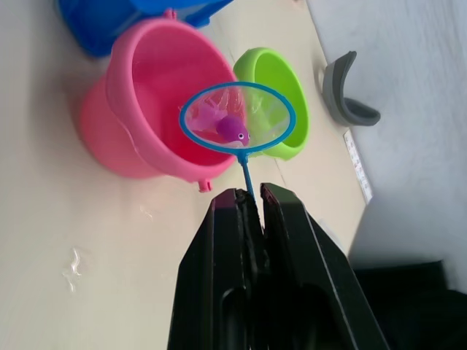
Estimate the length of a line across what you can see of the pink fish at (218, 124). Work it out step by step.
True size: about 3.5 cm
Opposite edges: (198, 116), (249, 137)
Size in the image = sqrt((249 - 198)^2 + (137 - 116)^2) = 55 px
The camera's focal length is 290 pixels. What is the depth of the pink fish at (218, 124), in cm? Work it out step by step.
Distance = focal length * true size / size in the image = 290 * 3.5 / 55 = 18.5 cm
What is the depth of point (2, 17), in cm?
19.7
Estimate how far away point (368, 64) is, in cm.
66.2
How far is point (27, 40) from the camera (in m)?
0.20
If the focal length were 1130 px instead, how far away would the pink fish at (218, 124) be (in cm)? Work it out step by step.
Distance = focal length * true size / size in the image = 1130 * 3.5 / 55 = 71.9 cm
